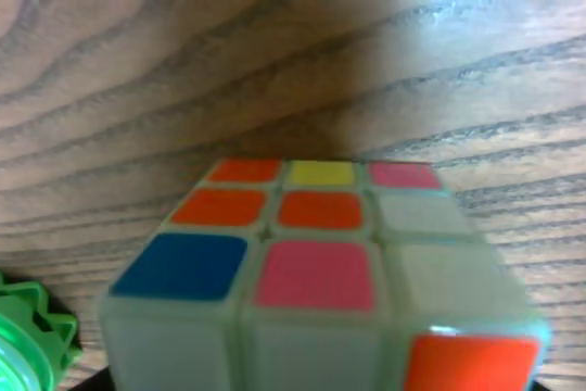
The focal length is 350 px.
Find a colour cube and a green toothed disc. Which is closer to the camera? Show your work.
Colour cube: pixel (318, 280), depth ~ 5.1 cm
Green toothed disc: pixel (24, 351), depth ~ 10.5 cm
Compare the depths: 5.1 < 10.5
Closer to the camera: colour cube
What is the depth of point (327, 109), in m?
0.087
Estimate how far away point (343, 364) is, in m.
0.047
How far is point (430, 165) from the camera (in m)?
0.090
